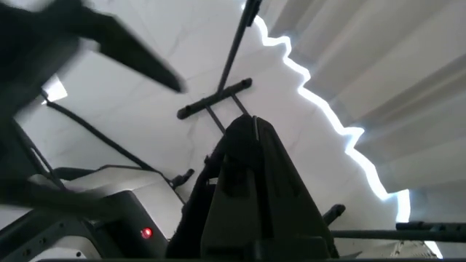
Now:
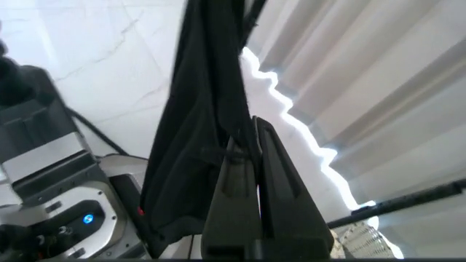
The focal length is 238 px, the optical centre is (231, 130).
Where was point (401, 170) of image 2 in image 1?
[447, 158]
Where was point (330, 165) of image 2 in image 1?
[355, 147]
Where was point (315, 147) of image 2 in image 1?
[338, 126]
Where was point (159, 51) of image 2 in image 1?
[150, 23]
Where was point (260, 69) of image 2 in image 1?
[270, 34]
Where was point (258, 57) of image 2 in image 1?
[265, 18]
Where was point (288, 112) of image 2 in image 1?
[305, 86]
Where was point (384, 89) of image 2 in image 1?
[435, 61]
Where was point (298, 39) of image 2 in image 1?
out of view
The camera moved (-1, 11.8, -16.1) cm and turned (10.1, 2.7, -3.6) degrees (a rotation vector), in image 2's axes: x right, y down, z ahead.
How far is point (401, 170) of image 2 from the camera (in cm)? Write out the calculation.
In image 1: (447, 158)
Lens distortion: small
With the camera's turn undone = (447, 158) rotated by (-10.1, -2.7, 3.6) degrees = (432, 213)
Disparity in y = 213 - 170 = 43 px
Pixels from centre = 213 - 130 = 83 px
Depth = (focal length × move down - pixels from centre × move ahead) / disparity = (238 × 11.8 - 83 × (-16.1)) / 43 = (2808.4 - (-1336.3)) / 43 = 4144.7 / 43 = 96.4 cm
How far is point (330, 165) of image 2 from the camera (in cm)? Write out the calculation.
In image 1: (355, 147)
Lens distortion: small
With the camera's turn undone = (355, 147) rotated by (-10.1, -2.7, 3.6) degrees = (342, 197)
Disparity in y = 197 - 165 = 32 px
Pixels from centre = 197 - 130 = 67 px
Depth = (focal length × move down - pixels from centre × move ahead) / disparity = (238 × 11.8 - 67 × (-16.1)) / 32 = (2808.4 - (-1078.7)) / 32 = 3887.1 / 32 = 121.5 cm
